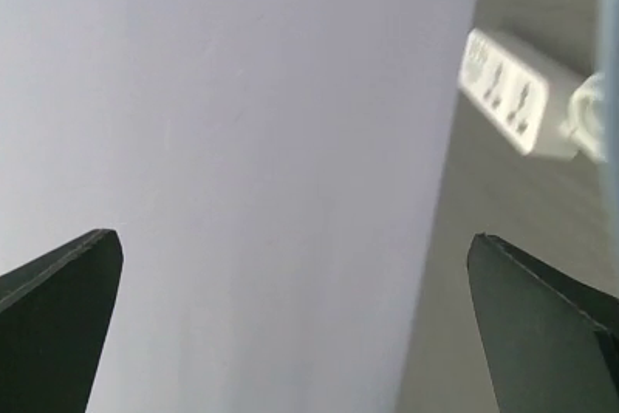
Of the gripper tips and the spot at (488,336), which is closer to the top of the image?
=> The gripper tips
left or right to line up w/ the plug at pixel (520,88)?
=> Right
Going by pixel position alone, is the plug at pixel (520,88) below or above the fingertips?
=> Above
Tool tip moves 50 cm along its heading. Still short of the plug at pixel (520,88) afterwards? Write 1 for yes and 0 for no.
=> 0
